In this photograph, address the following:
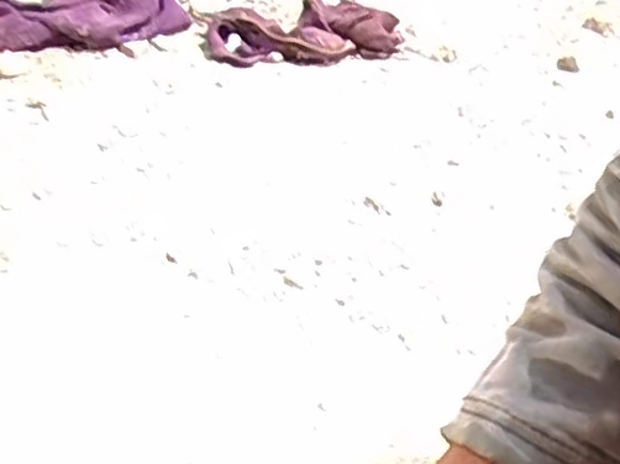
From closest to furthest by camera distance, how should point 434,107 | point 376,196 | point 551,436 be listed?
point 551,436
point 376,196
point 434,107

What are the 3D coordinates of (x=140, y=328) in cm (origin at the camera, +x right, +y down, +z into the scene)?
(-11.5, 6.5, 54.8)

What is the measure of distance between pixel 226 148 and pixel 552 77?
0.471 m

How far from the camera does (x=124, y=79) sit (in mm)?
848

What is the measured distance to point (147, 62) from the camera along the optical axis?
2.922 feet

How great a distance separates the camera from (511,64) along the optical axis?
106.8 centimetres

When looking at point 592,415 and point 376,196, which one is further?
point 376,196

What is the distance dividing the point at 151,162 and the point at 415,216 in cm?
23.5

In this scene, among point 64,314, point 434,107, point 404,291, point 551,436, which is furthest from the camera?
point 434,107

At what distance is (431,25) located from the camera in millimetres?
1163

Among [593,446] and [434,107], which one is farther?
[434,107]

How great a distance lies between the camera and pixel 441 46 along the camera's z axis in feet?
3.542

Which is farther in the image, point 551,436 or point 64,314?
point 64,314

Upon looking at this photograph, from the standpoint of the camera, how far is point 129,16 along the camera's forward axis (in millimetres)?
928

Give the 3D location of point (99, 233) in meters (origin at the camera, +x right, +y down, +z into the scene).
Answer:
(-0.158, 0.001, 0.609)

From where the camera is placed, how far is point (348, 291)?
0.623 meters

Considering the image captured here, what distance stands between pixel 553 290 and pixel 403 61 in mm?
741

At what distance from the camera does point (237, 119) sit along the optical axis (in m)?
0.820

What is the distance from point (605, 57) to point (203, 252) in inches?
28.67

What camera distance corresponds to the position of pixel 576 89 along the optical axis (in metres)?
0.985

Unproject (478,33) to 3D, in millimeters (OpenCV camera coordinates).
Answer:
(236, -278, 1139)

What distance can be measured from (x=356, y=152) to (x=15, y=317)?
374 millimetres

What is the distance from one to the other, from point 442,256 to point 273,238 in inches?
5.73
